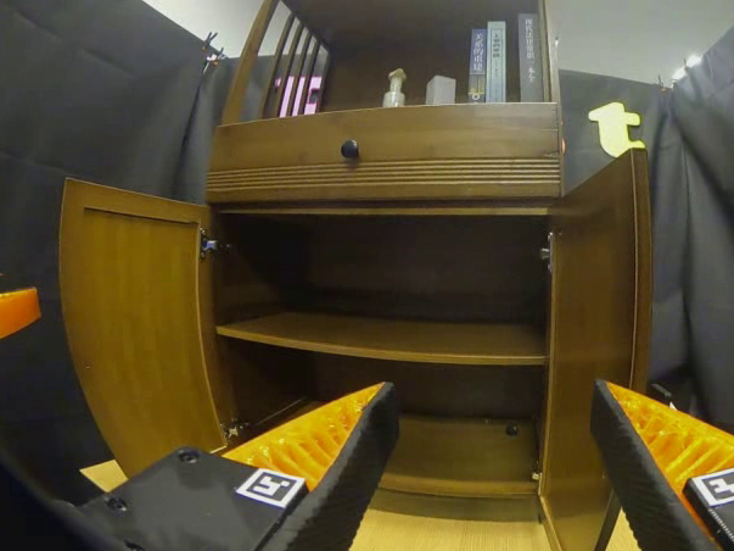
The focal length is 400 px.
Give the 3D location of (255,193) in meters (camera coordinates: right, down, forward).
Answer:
(-0.172, -0.129, 0.558)

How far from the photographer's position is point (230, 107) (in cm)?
61.4

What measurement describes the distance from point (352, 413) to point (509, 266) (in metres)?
0.819

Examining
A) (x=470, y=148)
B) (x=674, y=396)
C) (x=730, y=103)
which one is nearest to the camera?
(x=470, y=148)

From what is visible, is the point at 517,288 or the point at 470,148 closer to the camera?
the point at 470,148

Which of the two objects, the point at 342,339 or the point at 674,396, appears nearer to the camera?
the point at 342,339

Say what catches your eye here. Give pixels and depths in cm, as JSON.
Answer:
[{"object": "cabinet", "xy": [384, 154], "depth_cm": 49.3}]

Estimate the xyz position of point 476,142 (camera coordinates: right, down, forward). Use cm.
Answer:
(13.2, -19.1, 45.1)

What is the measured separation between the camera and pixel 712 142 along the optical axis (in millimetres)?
740

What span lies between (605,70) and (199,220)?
1601 millimetres

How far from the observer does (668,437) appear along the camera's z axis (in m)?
0.085

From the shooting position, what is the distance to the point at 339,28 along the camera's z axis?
2.614 feet

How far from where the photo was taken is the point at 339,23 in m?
0.775

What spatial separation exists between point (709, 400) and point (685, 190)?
0.786m

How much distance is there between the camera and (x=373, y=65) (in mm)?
907

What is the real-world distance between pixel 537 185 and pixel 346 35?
2.460 feet

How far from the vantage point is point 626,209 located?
18.0cm

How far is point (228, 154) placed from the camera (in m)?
0.583
